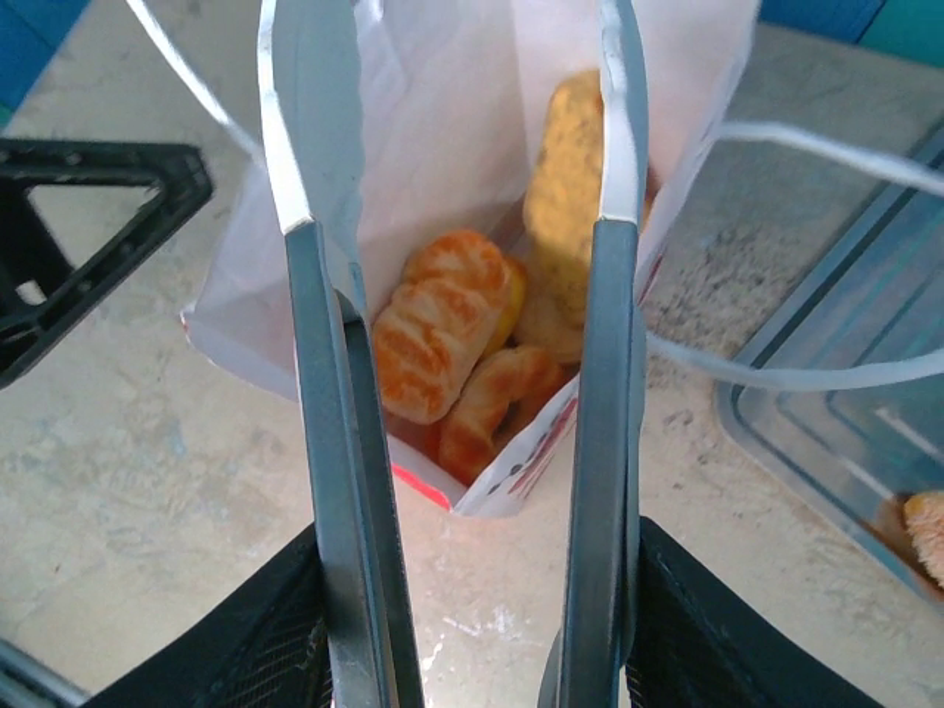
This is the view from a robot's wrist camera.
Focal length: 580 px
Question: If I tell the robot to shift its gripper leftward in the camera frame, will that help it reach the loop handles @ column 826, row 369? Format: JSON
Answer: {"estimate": "no"}

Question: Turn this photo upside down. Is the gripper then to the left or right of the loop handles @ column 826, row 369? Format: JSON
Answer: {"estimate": "right"}

